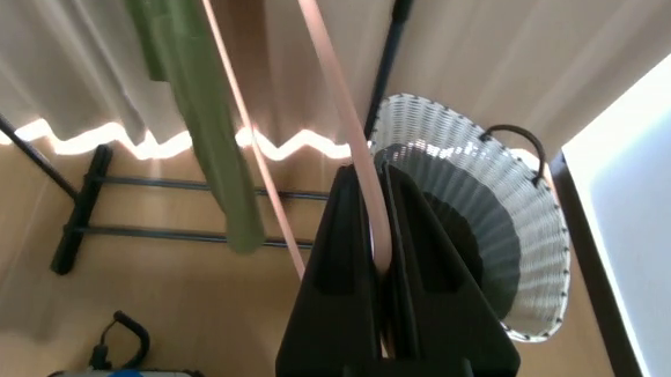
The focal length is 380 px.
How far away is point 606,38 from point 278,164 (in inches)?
35.69

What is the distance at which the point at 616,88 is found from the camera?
0.967 meters

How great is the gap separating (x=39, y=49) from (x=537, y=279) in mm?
1125

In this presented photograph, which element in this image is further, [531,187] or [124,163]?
[124,163]

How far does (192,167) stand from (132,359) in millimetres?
511

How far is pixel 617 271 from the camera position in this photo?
0.997 metres

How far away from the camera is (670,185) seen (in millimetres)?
857

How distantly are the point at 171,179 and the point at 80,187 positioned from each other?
234 millimetres

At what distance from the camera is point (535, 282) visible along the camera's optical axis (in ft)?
2.323

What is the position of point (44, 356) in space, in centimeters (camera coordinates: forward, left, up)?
(85.1, 66.3, -38.5)

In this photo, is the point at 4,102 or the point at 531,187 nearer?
the point at 531,187

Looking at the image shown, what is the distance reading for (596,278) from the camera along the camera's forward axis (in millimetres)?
1070

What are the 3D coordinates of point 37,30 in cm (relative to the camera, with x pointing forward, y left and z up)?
(76.0, 59.9, 31.8)

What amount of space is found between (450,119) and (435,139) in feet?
0.201

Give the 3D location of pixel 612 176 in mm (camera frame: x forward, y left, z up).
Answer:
(1017, -781, 34)

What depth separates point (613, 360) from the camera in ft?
3.313

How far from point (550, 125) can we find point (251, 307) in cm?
102.5

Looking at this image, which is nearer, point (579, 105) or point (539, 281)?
point (539, 281)

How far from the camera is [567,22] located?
81.6cm

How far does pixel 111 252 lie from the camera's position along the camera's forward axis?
0.959m

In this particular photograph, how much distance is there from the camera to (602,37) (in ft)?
2.758
